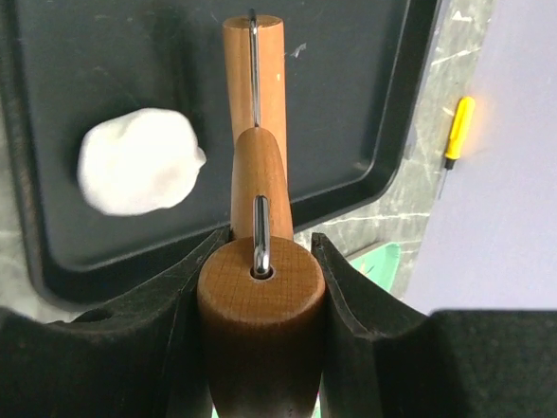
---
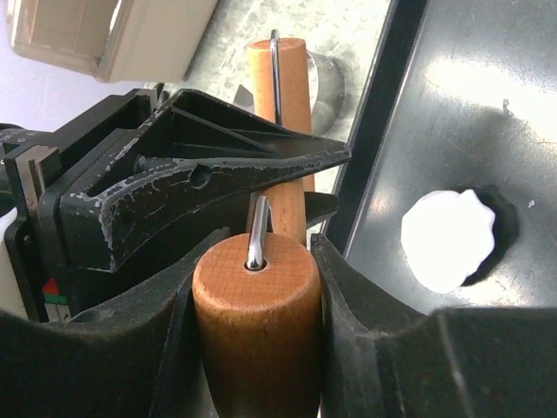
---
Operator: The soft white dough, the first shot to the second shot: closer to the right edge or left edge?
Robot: Right edge.
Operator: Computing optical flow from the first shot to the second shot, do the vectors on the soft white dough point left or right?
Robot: Right.
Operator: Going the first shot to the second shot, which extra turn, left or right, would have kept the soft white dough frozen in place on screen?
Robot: Right.
